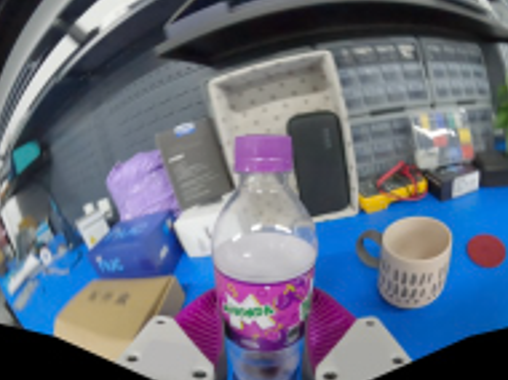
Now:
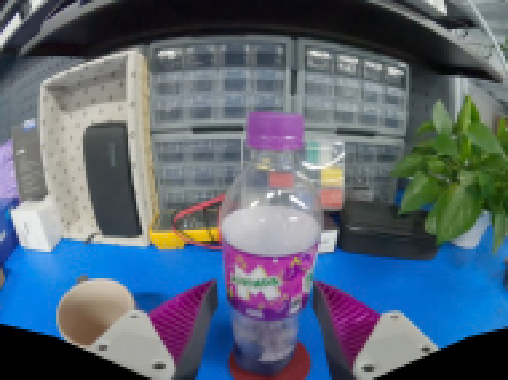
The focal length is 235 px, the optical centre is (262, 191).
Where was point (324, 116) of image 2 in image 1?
[447, 93]
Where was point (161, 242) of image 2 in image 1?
[372, 205]
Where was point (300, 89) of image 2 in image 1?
[431, 75]
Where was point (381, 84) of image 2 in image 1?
[469, 64]
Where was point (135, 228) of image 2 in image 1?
[344, 201]
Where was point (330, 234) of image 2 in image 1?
[473, 175]
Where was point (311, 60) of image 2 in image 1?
[430, 53]
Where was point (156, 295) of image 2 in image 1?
hidden
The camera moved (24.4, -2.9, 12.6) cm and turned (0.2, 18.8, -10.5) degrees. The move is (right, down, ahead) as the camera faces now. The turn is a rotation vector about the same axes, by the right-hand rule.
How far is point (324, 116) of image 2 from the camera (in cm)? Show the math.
Match in image 1: (447, 93)
Lens distortion: too large to triangulate
Depth ≈ 43.8 cm
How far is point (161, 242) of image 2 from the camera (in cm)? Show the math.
Match in image 1: (372, 205)
Lens distortion: too large to triangulate
Depth ≈ 38.1 cm
